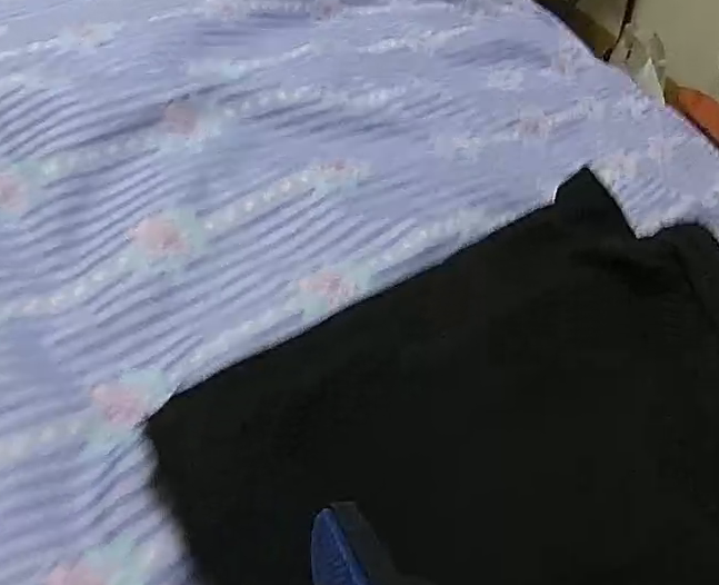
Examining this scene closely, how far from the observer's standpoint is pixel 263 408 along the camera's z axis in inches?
8.18

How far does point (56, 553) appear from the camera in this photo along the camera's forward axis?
164mm

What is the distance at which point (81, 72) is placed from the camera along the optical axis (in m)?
0.30

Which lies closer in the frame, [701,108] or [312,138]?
[312,138]

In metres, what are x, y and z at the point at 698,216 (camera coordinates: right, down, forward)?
(0.235, -0.053, 0.421)

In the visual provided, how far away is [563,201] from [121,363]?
22.9cm

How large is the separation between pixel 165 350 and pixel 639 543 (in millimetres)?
184

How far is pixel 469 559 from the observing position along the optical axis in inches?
7.78

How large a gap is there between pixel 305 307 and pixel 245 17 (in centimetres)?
22.3

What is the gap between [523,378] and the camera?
0.25 metres

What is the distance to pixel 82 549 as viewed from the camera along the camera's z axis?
167 mm

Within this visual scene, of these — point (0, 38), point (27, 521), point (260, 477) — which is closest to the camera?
point (27, 521)

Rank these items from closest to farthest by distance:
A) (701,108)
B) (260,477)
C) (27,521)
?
(27,521), (260,477), (701,108)

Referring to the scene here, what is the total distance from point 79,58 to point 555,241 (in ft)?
0.82

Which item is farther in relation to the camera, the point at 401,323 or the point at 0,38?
the point at 0,38

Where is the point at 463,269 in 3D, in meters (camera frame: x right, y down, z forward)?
(0.043, -0.009, 0.277)

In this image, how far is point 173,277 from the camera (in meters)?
0.24

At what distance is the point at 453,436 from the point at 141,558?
0.11 m

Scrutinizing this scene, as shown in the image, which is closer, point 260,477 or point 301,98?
point 260,477

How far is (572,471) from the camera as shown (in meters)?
0.23

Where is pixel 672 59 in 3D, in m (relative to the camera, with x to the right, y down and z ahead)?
(0.966, -0.665, 1.780)

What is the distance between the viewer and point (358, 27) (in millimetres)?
428

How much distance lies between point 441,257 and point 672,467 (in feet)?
0.43
